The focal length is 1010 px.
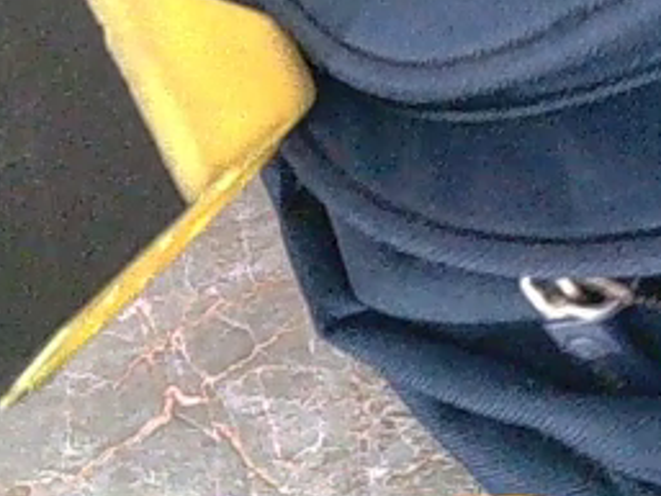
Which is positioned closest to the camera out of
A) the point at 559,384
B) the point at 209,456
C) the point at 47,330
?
the point at 47,330

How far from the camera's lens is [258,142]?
0.147 metres

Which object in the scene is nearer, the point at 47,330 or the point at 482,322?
the point at 47,330

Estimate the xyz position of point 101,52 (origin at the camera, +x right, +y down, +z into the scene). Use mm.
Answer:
(-29, -26, 136)

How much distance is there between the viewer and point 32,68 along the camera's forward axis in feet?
0.438

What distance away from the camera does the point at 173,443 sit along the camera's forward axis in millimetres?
274

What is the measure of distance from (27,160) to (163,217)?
18mm

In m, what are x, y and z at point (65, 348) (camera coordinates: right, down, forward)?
(-0.034, 0.013, 0.140)

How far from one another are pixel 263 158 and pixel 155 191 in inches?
0.85

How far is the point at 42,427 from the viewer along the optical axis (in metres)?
0.303

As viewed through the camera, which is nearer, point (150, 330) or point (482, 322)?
point (482, 322)

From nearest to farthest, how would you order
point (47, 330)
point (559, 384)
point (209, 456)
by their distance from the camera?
point (47, 330), point (559, 384), point (209, 456)

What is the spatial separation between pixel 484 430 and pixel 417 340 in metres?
0.020

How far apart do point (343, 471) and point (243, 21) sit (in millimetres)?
124

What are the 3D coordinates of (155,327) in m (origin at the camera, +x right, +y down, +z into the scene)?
(-0.046, 0.021, 0.286)

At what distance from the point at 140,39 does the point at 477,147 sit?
0.161ft

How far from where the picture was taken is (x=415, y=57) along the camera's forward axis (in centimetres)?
14.0

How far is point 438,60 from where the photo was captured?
13.7 centimetres

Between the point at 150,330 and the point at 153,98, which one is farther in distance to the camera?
the point at 150,330

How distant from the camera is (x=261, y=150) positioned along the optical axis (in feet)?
0.484

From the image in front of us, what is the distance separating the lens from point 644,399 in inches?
5.80

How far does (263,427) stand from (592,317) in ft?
0.421

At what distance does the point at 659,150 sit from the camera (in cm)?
12.8
